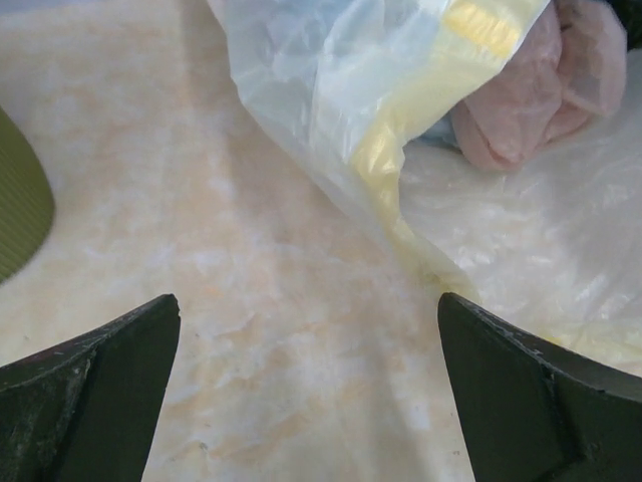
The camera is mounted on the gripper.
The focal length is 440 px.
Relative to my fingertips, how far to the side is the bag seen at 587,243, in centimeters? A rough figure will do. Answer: right 16
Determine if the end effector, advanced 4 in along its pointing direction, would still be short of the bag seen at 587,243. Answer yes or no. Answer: No
